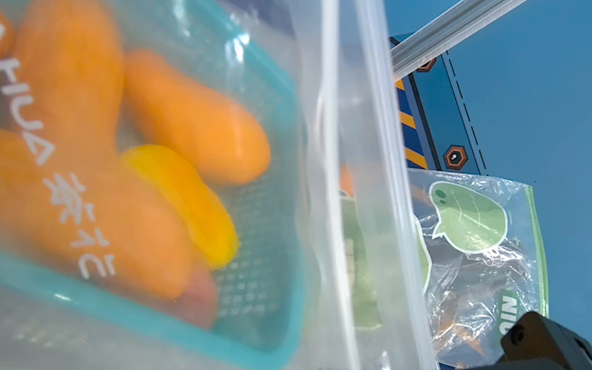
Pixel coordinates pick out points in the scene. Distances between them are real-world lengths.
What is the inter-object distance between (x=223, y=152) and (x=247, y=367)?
18.1cm

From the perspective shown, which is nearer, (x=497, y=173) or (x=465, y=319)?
(x=465, y=319)

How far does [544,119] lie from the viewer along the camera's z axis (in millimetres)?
615

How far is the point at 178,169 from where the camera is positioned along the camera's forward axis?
1.114ft

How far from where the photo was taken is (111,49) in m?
0.32

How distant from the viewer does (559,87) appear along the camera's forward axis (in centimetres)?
60.4

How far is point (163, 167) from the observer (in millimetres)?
331

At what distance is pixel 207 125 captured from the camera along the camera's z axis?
0.36 m

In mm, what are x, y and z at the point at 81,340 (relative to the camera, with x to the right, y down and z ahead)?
(-155, 107, 291)

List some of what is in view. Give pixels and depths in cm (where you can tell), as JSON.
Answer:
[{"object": "bag film", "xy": [345, 165]}, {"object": "mangoes", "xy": [62, 64], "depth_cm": 28.7}]

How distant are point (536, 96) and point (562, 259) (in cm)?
25.5

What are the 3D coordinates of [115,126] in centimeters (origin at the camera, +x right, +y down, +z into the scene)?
(-14.0, -4.2, 31.9)

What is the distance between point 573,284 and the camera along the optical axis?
0.57 m

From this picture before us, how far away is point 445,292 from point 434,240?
0.193ft

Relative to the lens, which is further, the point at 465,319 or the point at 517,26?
the point at 517,26

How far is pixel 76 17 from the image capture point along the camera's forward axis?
0.30 metres

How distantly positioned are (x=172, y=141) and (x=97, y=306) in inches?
6.76

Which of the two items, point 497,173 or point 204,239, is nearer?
point 204,239
